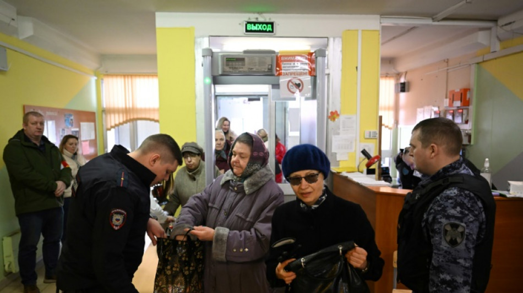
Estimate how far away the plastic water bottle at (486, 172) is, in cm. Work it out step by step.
Endpoints: (487, 158), (489, 185)
Actual size ≈ 22.0 cm
Size in pixels = √((489 - 487)² + (185 - 158)²) = 27 px
Focal length ≈ 300 px
Depth = focal length × actual size / size in pixels = 300 × 22.0 / 27 = 244.4 cm
